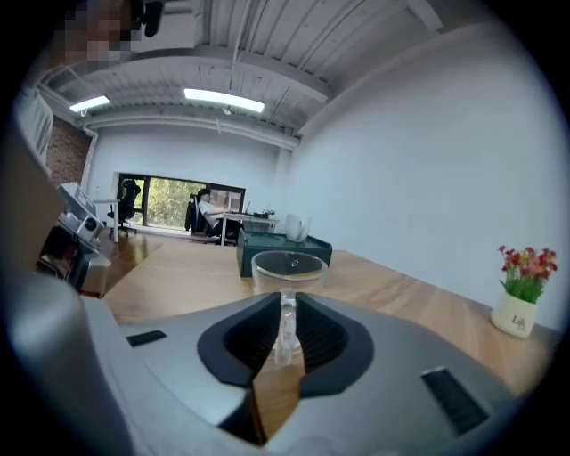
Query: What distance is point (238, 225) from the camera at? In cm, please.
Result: Close to 259 centimeters.
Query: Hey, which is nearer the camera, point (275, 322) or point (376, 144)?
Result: It's point (275, 322).
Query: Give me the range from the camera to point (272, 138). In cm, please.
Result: About 267 centimeters.
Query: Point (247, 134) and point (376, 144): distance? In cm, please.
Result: Straight line: 255 centimeters.
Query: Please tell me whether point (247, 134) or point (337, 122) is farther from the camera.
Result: Point (247, 134) is the farther one.
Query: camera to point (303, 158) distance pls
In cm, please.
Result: 248 centimeters, roughly.
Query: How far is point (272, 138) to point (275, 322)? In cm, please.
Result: About 326 centimeters, straight-line.
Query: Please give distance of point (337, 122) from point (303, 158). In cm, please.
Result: It comes to 100 centimeters.
